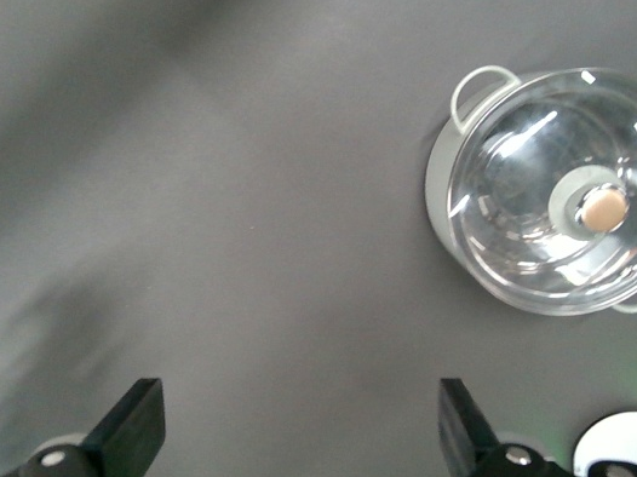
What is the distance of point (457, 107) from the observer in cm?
47.3

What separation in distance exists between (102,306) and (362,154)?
40.4cm

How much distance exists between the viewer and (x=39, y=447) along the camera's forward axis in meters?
0.697

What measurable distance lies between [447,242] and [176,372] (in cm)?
41.2

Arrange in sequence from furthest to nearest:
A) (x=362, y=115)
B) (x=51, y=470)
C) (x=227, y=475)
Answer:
1. (x=227, y=475)
2. (x=362, y=115)
3. (x=51, y=470)

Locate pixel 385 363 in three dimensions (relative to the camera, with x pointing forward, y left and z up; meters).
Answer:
(0.638, -0.091, -0.170)

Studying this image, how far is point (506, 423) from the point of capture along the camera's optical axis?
65.3 centimetres

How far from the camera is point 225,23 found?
54.3cm

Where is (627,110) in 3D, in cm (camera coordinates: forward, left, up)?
(44.8, -30.3, 12.5)

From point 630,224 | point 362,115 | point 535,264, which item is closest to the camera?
point 630,224

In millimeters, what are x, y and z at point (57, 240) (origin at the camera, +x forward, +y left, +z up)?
(617, 343, -2)

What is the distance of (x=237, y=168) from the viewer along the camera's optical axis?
0.583m

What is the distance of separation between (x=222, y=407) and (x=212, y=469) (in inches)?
4.11

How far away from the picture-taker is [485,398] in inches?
25.39

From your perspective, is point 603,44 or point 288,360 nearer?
point 603,44

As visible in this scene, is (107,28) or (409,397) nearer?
(107,28)

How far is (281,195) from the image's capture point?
0.589 meters

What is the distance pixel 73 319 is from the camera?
64.3 centimetres

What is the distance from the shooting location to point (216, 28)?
1.788 feet

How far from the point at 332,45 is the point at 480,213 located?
0.262 meters

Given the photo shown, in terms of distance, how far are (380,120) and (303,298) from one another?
0.813 feet

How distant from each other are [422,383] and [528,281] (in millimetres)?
232
